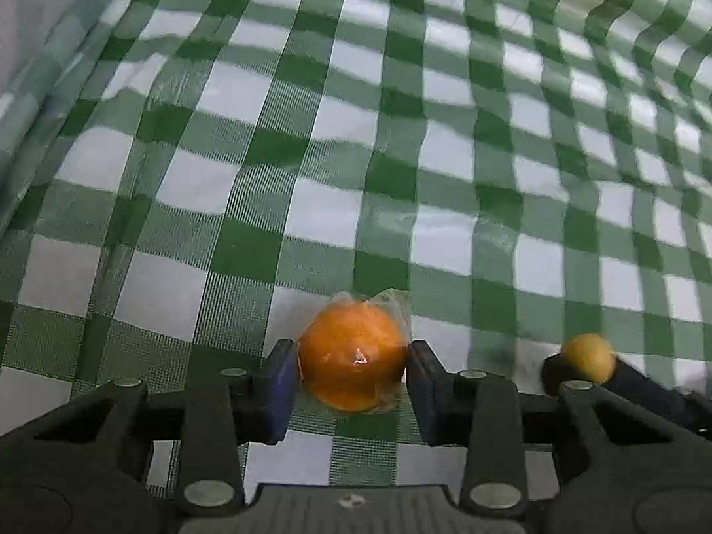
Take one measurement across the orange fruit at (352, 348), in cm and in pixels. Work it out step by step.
True size ≈ 3.6 cm
Edge pixels: (352, 301), (352, 411)
Apparent size = 411 − 301 = 110 px
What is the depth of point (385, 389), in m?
0.14
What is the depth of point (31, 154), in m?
0.19
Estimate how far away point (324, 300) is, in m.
0.21
